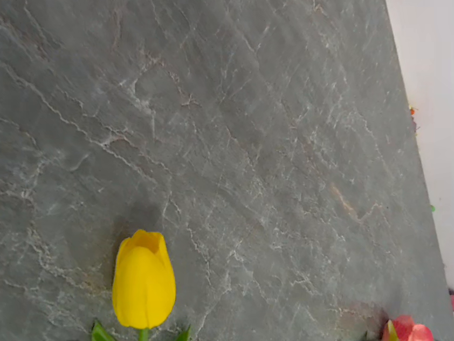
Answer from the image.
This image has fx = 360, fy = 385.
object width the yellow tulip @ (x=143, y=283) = 3 cm
